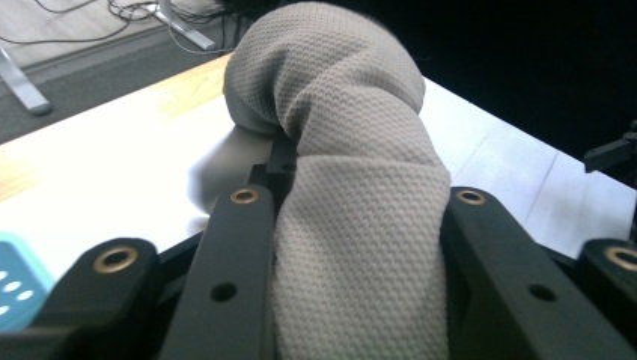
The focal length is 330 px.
Between the knitted cloth @ (353, 186) and the spot at (21, 309), the greater distance from the camera belongs to the spot at (21, 309).
Between the spot at (351, 151) and the spot at (51, 198), the greater distance from the camera belongs to the spot at (51, 198).
Between the spot at (310, 306) and the spot at (125, 20), the greater distance from the camera belongs to the spot at (125, 20).
